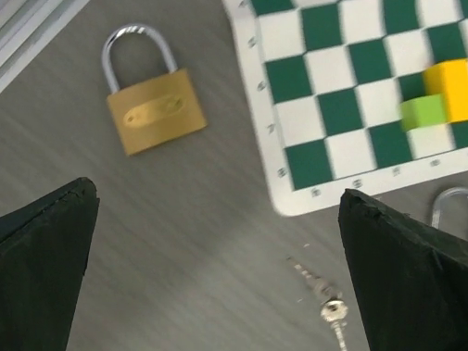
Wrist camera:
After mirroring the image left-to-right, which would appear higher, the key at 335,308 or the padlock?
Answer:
The padlock
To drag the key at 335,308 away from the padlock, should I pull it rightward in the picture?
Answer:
Yes
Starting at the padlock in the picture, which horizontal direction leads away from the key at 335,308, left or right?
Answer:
Left
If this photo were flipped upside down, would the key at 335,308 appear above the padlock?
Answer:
Yes
